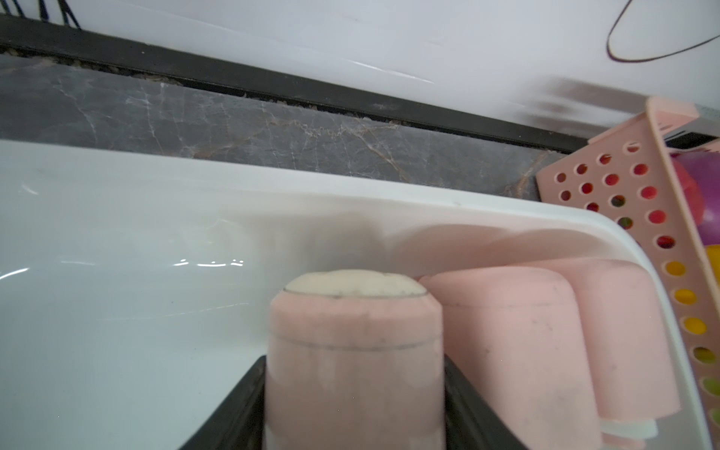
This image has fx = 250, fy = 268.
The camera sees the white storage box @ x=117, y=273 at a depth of 11.9cm.
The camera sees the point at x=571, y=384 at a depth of 9.5cm.
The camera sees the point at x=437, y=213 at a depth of 11.4cm.
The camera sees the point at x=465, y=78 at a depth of 21.9cm.
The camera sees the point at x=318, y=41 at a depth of 18.4cm.
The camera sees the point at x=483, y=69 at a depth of 21.3cm.
